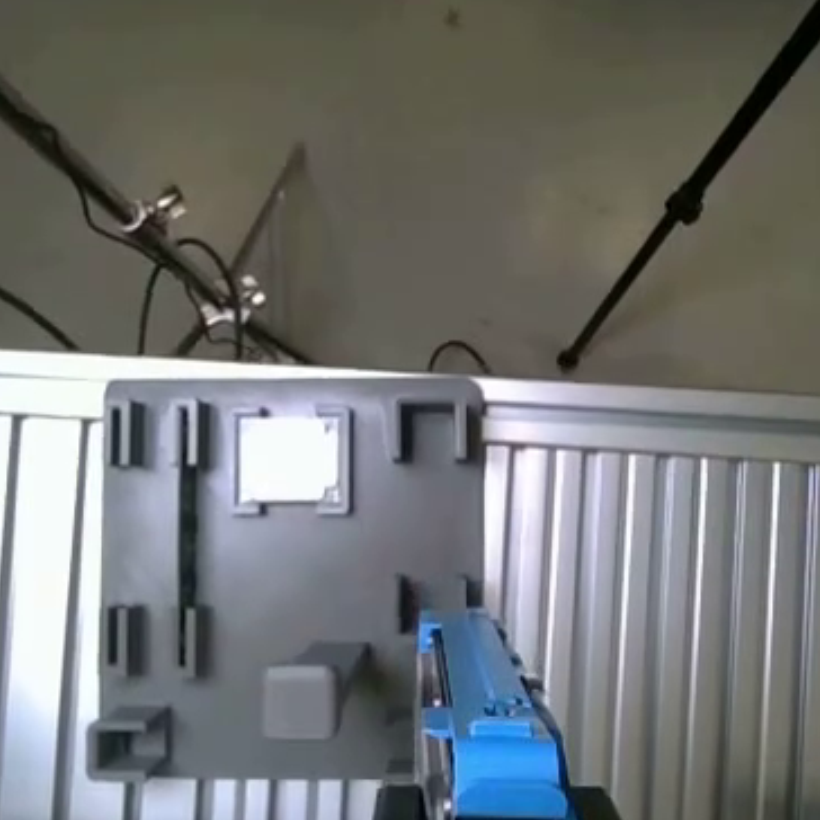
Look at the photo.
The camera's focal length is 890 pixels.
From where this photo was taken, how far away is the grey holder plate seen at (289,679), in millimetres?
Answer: 342
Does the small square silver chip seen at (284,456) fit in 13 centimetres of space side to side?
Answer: Yes
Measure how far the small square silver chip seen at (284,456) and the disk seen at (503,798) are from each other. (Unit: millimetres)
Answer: 366
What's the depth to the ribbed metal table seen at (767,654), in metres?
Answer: 0.482
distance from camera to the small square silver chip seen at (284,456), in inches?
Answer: 18.5
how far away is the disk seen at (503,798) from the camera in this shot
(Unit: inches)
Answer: 4.7
